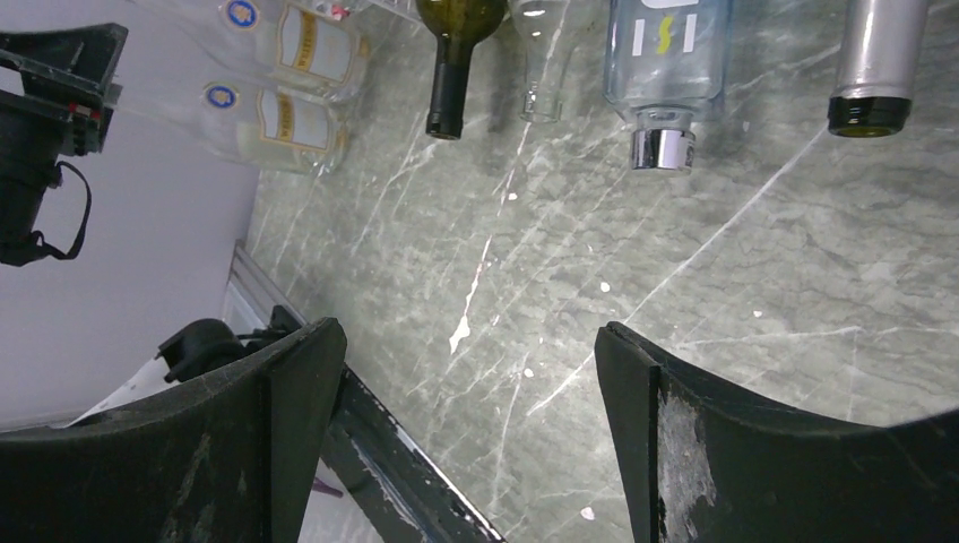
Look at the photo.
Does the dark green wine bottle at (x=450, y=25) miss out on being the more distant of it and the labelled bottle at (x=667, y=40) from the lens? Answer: no
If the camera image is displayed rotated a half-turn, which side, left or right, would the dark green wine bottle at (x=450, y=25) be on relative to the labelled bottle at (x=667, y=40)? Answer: right
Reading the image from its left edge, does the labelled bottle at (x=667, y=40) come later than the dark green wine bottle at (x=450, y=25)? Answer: yes
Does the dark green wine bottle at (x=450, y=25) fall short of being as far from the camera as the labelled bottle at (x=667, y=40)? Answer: no
